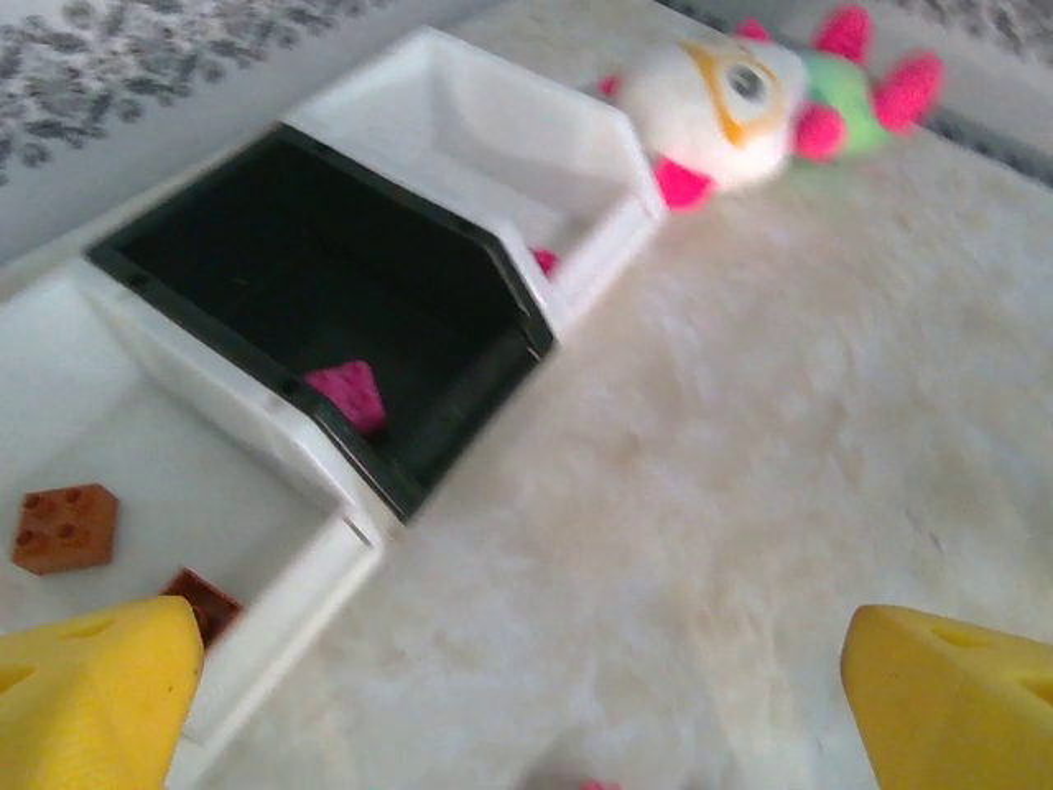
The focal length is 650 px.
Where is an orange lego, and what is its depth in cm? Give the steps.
Position in the image: (68, 525)
Edge pixels: (59, 490), (70, 570)
Size in the image = √((70 − 59)² + (570 − 490)²) = 81 px
Actual size ≈ 3.5 cm
Distance from the camera = focal length × actual size ÷ size in the image = 650 × 3.5 ÷ 81 = 28.1 cm
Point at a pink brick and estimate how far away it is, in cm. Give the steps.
Position in the image: (349, 385)
Edge pixels: (332, 368), (385, 420)
Size in the image = √((385 − 332)² + (420 − 368)²) = 74 px
Actual size ≈ 3.8 cm
Distance from the camera = focal length × actual size ÷ size in the image = 650 × 3.8 ÷ 74 = 33.4 cm
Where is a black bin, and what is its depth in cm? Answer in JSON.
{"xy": [293, 259], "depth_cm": 38.2}
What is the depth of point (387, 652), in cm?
27.5
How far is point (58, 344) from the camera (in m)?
0.285
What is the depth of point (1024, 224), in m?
0.442
